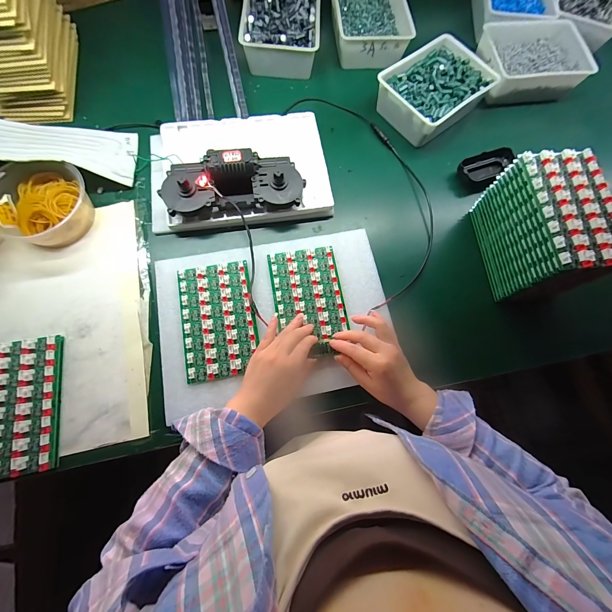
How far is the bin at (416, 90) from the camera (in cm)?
53.4
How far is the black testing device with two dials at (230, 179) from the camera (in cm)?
45.4
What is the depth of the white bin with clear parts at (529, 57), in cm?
57.0
